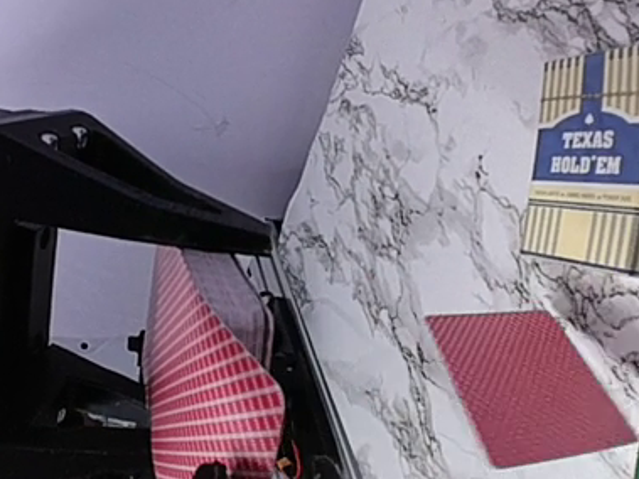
The estimated depth of pixel (558,348) from the camera is 239mm.
Pixel (567,368) has a depth from the camera of 228mm.
The extra depth of pixel (398,181) over pixel (596,231) is 190mm.
The difference in camera distance, pixel (422,90) minus pixel (636,292), is 176mm.
